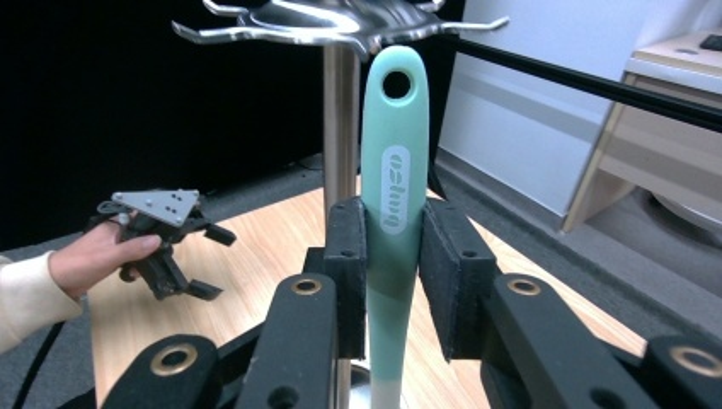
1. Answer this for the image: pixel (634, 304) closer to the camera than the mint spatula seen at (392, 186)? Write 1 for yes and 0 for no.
0
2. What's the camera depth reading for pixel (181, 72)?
Roughly 133.8 centimeters.
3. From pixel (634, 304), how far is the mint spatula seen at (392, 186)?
Roughly 160.5 centimeters.
